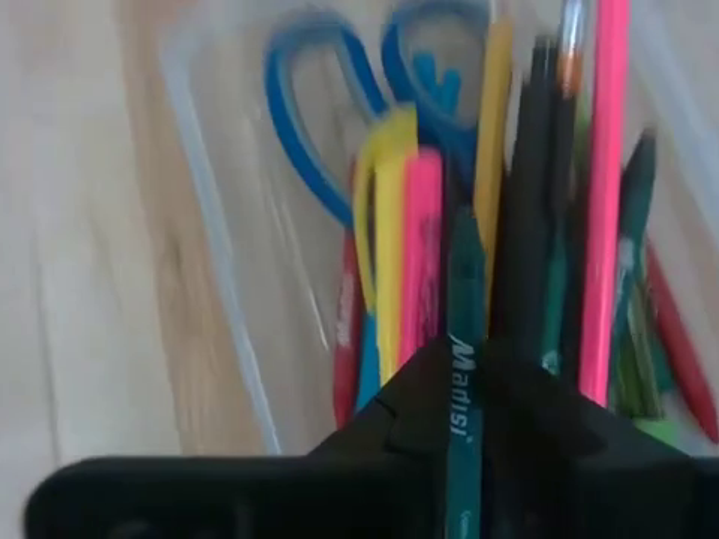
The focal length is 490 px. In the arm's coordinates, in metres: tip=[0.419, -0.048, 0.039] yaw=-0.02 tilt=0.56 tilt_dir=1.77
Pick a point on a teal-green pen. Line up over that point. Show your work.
Teal-green pen: at (468, 259)
Where the gripper would land: (471, 360)
Error right in the picture ≈ 0.001 m
Error up in the picture ≈ 0.022 m
Picture right, in the arm's axes = (cos(yaw), sin(yaw)) = (cos(-0.02), sin(-0.02)) = (1.000, -0.020)
Picture up, in the arm's axes = (-sin(yaw), cos(yaw)) = (0.020, 1.000)
Move = error right × picture right + error up × picture up = 0.001 × (1.000, -0.020) + 0.022 × (0.020, 1.000) = (0.001, 0.022) m
Goal = tip + move = (0.419, -0.048) + (0.001, 0.022) = (0.420, -0.026) m
Distance to move = √(0.001² + 0.022²) = 0.022 m
Already lined up (within 0.02 m)? 0.022 ≥ 0.02, so no
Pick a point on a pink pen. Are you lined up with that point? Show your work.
Pink pen: at (424, 165)
Where the gripper would land: (471, 360)
Error right in the picture ≈ -0.010 m
Error up in the picture ≈ 0.049 m
Picture right, in the arm's axes = (cos(yaw), sin(yaw)) = (cos(-0.02), sin(-0.02)) = (1.000, -0.020)
Picture up, in the arm's axes = (-sin(yaw), cos(yaw)) = (0.020, 1.000)
Move = error right × picture right + error up × picture up = -0.010 × (1.000, -0.020) + 0.049 × (0.020, 1.000) = (-0.009, 0.049) m
Goal = tip + move = (0.419, -0.048) + (-0.009, 0.049) = (0.410, 0.001) m
Distance to move = √((-0.009)² + 0.049²) = 0.050 m
Lined up (within 0.02 m)? 0.050 ≥ 0.02, so no
